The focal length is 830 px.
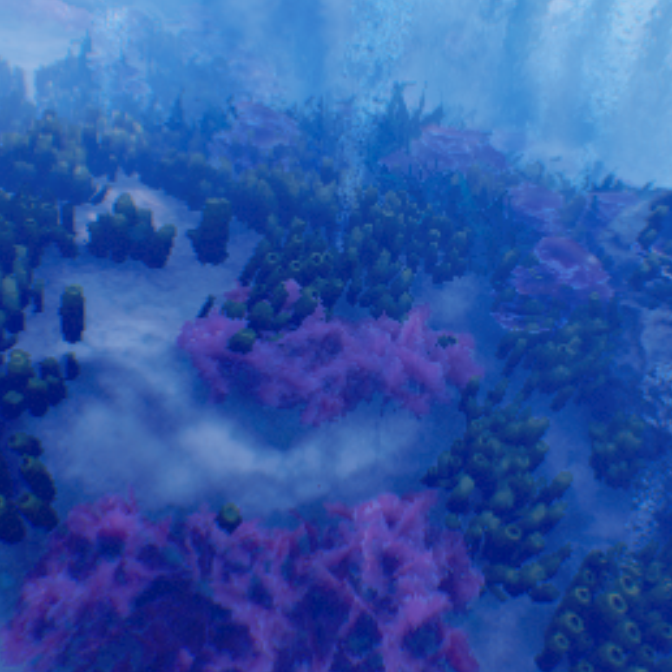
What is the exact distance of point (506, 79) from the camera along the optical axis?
2100cm

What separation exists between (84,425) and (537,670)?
4202 millimetres

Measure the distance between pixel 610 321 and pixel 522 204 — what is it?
89.1 inches

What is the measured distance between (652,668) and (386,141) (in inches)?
328

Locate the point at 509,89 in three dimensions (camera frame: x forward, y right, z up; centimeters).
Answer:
(2028, 444, 627)

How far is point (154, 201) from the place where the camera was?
33.6 feet

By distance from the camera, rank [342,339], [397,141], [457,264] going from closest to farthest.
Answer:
[342,339] < [457,264] < [397,141]

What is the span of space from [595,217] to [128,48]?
1249 centimetres

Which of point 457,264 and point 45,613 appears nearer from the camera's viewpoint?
point 45,613

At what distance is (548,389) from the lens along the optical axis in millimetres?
8793

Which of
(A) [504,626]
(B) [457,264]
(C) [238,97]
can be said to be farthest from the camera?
(C) [238,97]

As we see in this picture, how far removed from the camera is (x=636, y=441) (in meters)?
7.95

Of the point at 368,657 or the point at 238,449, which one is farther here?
the point at 238,449

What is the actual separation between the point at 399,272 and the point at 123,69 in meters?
10.5

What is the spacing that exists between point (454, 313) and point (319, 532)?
124 inches

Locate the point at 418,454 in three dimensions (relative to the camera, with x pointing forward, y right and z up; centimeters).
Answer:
(801, 82, -110)

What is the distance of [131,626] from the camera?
6227mm

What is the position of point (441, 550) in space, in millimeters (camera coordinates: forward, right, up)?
(6894, 896, -1717)

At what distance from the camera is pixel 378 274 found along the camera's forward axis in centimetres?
886

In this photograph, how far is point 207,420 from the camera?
7.52 m

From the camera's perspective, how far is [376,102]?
61.5ft

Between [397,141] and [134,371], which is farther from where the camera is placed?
[397,141]

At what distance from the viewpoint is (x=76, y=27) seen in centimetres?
1990
